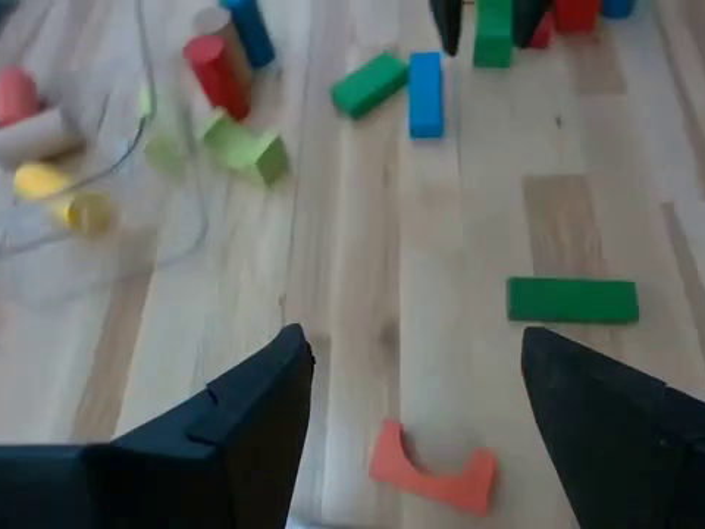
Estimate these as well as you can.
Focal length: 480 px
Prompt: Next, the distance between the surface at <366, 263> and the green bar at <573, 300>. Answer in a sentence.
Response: The distance separating the surface at <366, 263> and the green bar at <573, 300> is roughly 13.3 cm.

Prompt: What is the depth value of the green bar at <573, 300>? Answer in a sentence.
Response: The z-distance from the camera to the green bar at <573, 300> is 27.9 cm.

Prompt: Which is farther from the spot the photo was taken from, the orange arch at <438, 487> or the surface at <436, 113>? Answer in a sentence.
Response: Comparing the surface at <436, 113> and the orange arch at <438, 487>, the more distant object is the surface at <436, 113>.

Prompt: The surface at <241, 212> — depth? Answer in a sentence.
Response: The depth at the surface at <241, 212> is 35.7 cm.

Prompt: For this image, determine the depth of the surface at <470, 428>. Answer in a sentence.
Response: The range from the camera to the surface at <470, 428> is 26.8 cm.

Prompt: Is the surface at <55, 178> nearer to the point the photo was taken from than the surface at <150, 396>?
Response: No.

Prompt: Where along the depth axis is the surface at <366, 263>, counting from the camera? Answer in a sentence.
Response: Looking through the camera, the surface at <366, 263> is about 32.4 cm away.

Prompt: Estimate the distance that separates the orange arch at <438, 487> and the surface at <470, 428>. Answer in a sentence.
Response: Measured point to point, the orange arch at <438, 487> and the surface at <470, 428> are 4.7 cm apart.

